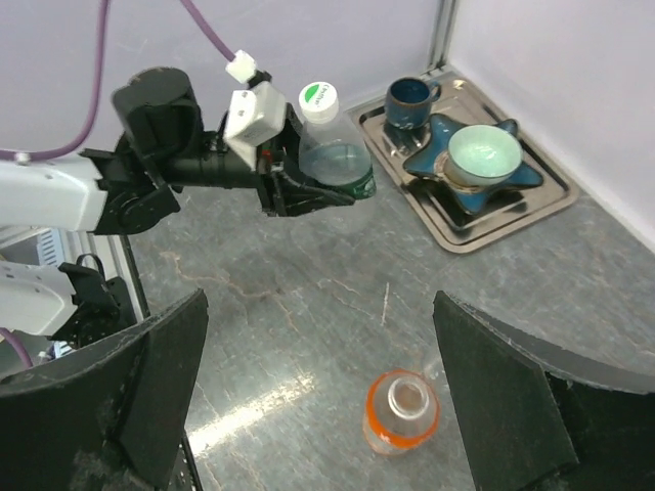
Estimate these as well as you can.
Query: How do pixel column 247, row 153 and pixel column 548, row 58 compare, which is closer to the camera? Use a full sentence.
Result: Measured from the camera, the closer of pixel column 247, row 153 and pixel column 548, row 58 is pixel column 247, row 153.
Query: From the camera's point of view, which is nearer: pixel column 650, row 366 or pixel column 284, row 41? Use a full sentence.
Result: Of pixel column 650, row 366 and pixel column 284, row 41, the one in front from the camera's view is pixel column 650, row 366.
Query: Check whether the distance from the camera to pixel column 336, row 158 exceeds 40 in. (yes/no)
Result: no
